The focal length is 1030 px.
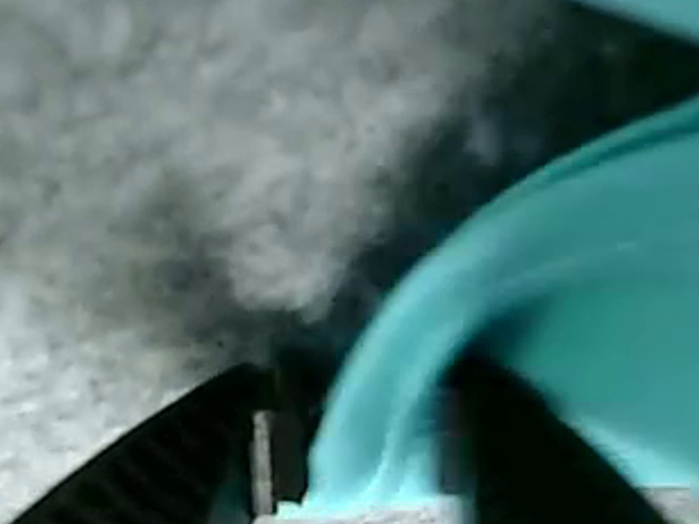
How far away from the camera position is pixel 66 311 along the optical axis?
4.33 inches

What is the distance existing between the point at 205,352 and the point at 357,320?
18mm

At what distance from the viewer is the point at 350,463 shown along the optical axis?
0.13 meters

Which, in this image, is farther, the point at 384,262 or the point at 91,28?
the point at 384,262

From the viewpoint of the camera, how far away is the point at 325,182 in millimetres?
106

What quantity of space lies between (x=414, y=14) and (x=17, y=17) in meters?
0.03

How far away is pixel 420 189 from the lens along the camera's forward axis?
11.0 centimetres

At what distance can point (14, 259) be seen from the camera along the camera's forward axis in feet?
0.34

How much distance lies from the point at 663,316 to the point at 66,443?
75 millimetres

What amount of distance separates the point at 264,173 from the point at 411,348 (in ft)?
0.10

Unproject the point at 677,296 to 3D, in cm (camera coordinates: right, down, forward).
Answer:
(4.0, 0.4, 12.6)

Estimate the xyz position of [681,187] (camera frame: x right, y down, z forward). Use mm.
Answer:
(36, -8, 111)

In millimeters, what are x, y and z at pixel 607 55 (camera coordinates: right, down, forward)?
(26, -21, 103)

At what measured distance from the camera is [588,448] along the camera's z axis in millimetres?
111

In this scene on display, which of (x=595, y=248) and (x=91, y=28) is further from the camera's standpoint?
(x=595, y=248)

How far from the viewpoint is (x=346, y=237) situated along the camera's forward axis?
0.11 meters

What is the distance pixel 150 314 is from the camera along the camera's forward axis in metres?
0.11

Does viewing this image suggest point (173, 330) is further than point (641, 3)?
Yes

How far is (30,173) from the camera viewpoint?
9.5 cm

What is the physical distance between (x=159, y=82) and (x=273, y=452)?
4.9 centimetres
